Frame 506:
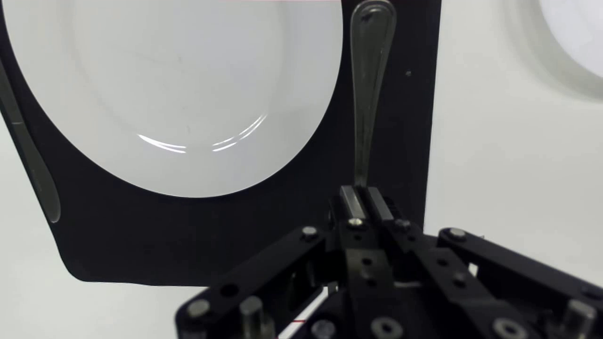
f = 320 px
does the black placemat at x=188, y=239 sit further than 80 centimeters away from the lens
No.

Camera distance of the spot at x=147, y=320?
Its depth is about 37.7 centimeters.

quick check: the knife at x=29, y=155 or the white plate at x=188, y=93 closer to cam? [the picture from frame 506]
That's the white plate.

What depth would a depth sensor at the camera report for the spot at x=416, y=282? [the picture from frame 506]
Depth: 9.9 centimeters.

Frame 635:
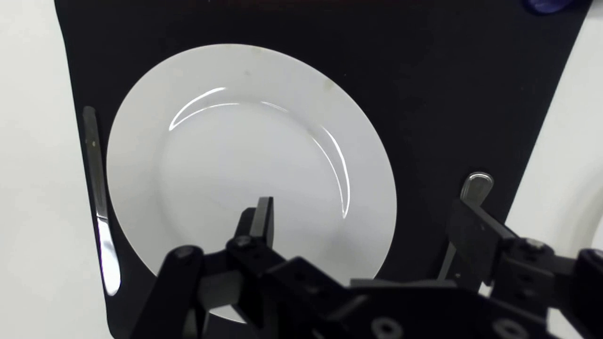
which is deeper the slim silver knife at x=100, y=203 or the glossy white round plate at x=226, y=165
Looks like the slim silver knife.

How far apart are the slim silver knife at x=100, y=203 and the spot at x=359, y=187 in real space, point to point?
The distance is about 26.0 centimeters.

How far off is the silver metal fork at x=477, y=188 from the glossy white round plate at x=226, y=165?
Around 19.7 centimeters.

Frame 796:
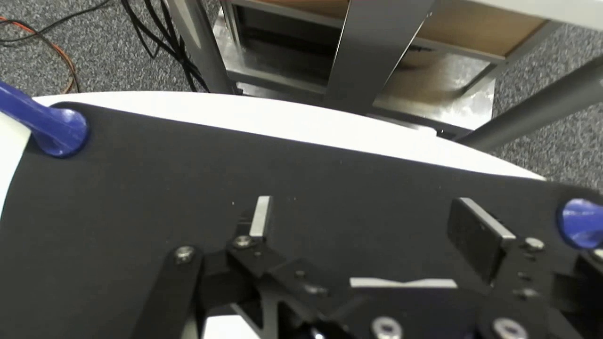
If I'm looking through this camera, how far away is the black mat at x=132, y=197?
It's roughly 19.7 centimeters from the lens.

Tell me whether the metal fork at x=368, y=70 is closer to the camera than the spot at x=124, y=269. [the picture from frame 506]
Yes.

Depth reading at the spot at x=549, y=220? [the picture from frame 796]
It's about 20.4 centimeters away.

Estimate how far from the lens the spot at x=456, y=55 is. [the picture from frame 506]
It's roughly 23.3 centimeters from the lens.

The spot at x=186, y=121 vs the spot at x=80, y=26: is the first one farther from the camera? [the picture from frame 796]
No.

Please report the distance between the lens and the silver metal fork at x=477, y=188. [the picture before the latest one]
Depth: 23.9 centimeters.

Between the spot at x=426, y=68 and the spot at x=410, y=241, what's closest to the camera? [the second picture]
It's the spot at x=426, y=68.

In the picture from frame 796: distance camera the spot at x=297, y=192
I'd estimate 20.2 centimeters.

